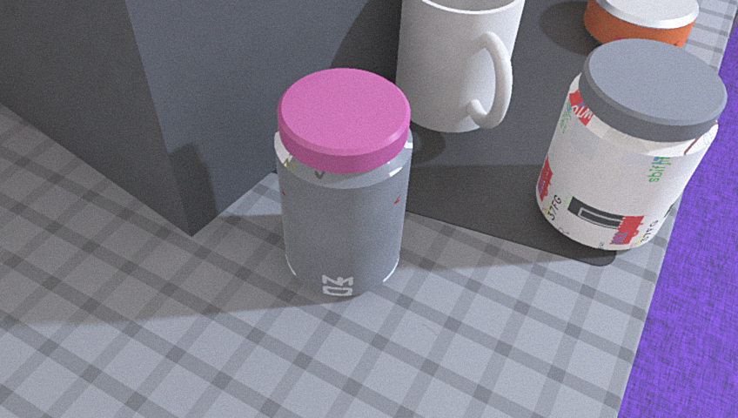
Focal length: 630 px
What is the depth value of the can at (640,20)?
[A] 0.49 m [B] 0.24 m [C] 2.02 m [D] 1.00 m
[A] 0.49 m
Which of the mug at (457,61) and the jar at (628,142) is at the front, depth-wise?
[A] the jar [B] the mug
[A] the jar
Which of the surface at (607,56) and the surface at (541,181) is at the greater distance from the camera?
[A] the surface at (607,56) [B] the surface at (541,181)
[B] the surface at (541,181)
Judging by depth only, is the surface at (417,374) nearer to the viewer than the surface at (428,207)?
[A] No [B] Yes
[B] Yes
What depth does the camera see the surface at (157,89) at?
[A] 0.03 m [B] 0.06 m [C] 0.30 m [D] 0.14 m
[C] 0.30 m
distance camera the surface at (566,194)
[A] 0.18 m [B] 0.36 m
[B] 0.36 m
How far apart, point to point, are the can at (640,20) and the mug at (457,61)?
[A] 0.40 m [B] 0.19 m
[B] 0.19 m
